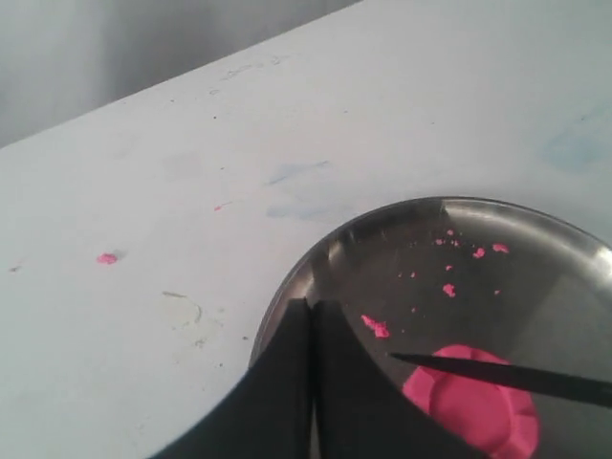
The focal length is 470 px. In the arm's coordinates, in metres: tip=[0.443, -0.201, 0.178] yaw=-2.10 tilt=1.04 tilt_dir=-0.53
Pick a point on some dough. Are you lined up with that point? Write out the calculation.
Dough: at (478, 412)
Going straight down, the gripper lands: below the image
Error right in the image ≈ 0.081 m
Error up in the image ≈ 0.017 m
Image right, in the arm's axes = (cos(yaw), sin(yaw)) = (cos(-2.10), sin(-2.10)) = (-0.505, -0.863)
Image up, in the arm's axes = (-sin(yaw), cos(yaw)) = (0.863, -0.505)
Move = error right * image right + error up * image up = 0.081 * (-0.505, -0.863) + 0.017 * (0.863, -0.505) = (-0.026, -0.078) m
New position = tip + move = (0.443, -0.201) + (-0.026, -0.078) = (0.417, -0.279) m
Distance to move = sqrt((-0.026)^2 + (-0.078)^2) = 0.082 m
Lined up (within 0.02 m)? 0.082 >= 0.02, so no
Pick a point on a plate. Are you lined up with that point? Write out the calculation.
Plate: at (535, 230)
Going straight down, the gripper lands: below the image
Error right in the image ≈ 0.153 m
Error up in the image ≈ 0.139 m
Image right, in the arm's axes = (cos(yaw), sin(yaw)) = (cos(-2.10), sin(-2.10)) = (-0.505, -0.863)
Image up, in the arm's axes = (-sin(yaw), cos(yaw)) = (0.863, -0.505)
Move = error right * image right + error up * image up = 0.153 * (-0.505, -0.863) + 0.139 * (0.863, -0.505) = (0.043, -0.202) m
New position = tip + move = (0.443, -0.201) + (0.043, -0.202) = (0.486, -0.403) m
Distance to move = sqrt(0.043^2 + (-0.202)^2) = 0.207 m
Lined up (within 0.02 m)? 0.207 >= 0.02, so no
